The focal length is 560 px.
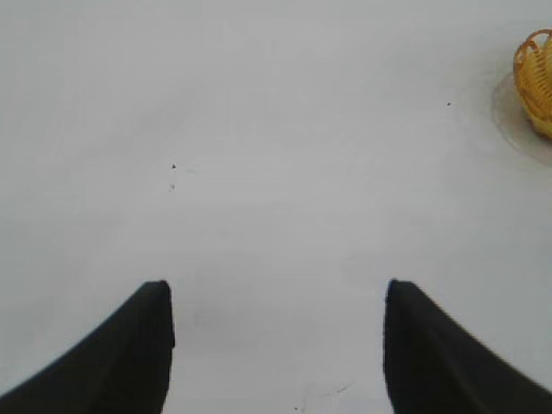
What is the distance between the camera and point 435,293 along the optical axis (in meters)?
0.370

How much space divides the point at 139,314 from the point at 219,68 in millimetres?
424

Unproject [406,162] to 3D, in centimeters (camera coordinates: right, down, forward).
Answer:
(10.2, -3.5, 43.3)

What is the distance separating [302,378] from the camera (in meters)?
0.343

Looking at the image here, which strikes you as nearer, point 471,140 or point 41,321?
point 41,321

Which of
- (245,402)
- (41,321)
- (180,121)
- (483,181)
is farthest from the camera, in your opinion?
(180,121)

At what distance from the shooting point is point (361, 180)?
0.424 metres

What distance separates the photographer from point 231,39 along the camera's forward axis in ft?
1.712

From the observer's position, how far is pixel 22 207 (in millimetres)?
422

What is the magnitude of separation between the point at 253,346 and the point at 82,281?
0.128 meters

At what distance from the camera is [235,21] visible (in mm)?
536

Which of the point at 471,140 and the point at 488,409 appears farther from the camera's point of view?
the point at 471,140

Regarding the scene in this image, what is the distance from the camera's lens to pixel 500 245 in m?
0.388

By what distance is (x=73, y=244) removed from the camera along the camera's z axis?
15.83 inches

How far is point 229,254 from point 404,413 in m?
0.288

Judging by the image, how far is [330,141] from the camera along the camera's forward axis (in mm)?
447

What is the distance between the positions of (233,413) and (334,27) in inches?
14.14

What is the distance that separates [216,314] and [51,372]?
28.8 centimetres

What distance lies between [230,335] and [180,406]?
51 mm

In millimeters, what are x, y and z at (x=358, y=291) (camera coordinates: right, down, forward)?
(55, 56, 373)

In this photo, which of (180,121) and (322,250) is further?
(180,121)

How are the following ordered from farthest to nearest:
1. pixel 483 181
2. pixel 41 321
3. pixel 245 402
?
pixel 483 181
pixel 41 321
pixel 245 402

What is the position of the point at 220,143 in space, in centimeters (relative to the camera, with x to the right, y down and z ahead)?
(-4.5, -5.1, 45.0)
